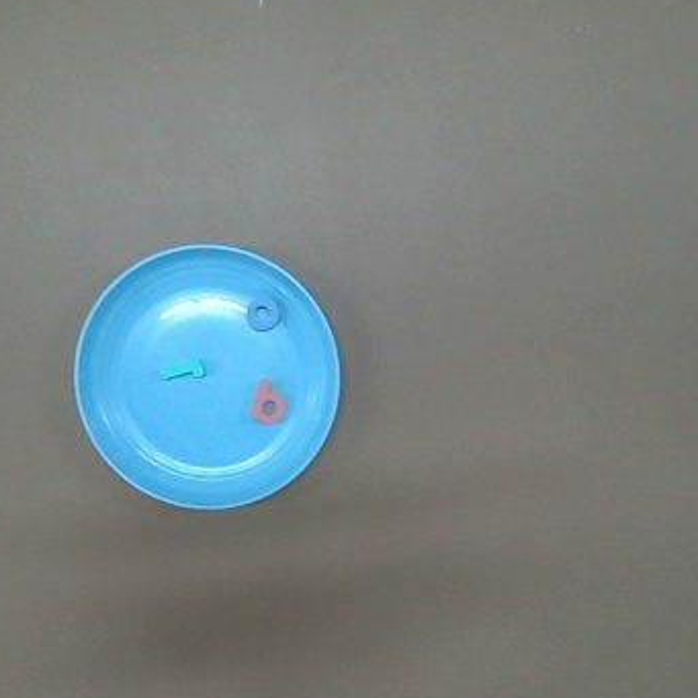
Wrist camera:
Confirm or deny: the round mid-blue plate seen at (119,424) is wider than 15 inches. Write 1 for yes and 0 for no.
0

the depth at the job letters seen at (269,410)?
24.2 inches

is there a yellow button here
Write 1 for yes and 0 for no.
0

